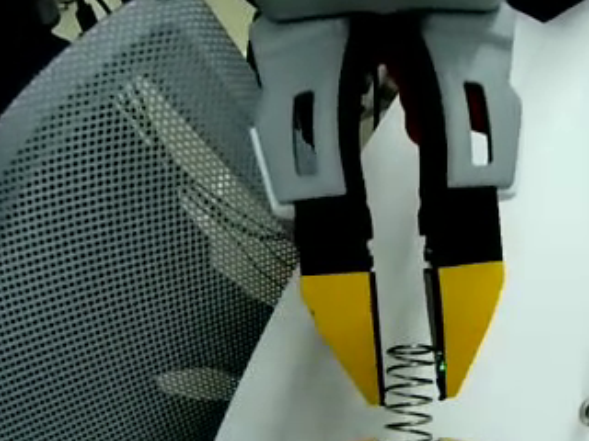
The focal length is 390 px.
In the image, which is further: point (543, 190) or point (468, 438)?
point (543, 190)

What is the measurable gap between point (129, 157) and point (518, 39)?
0.34m

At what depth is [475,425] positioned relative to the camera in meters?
0.16

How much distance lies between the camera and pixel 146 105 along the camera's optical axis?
0.18 meters

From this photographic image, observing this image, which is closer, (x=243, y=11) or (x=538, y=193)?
(x=538, y=193)

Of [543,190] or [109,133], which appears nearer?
[109,133]

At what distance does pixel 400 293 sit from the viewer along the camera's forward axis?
203 millimetres

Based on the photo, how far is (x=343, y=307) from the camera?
111 mm

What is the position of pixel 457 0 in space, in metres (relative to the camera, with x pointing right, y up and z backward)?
(0.043, 0.067, -0.095)

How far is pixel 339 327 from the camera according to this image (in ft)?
0.36

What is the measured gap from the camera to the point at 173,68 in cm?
17.5

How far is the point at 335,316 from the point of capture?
11.1 cm

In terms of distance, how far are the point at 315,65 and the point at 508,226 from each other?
16.2 cm

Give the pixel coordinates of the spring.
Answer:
(407, 421)

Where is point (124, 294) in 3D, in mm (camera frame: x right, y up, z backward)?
(-99, -38, -202)

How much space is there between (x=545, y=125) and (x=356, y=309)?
0.750 ft

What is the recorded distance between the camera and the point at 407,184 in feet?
0.78

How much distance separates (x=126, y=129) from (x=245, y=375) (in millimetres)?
143

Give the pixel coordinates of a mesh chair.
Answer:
(92, 267)
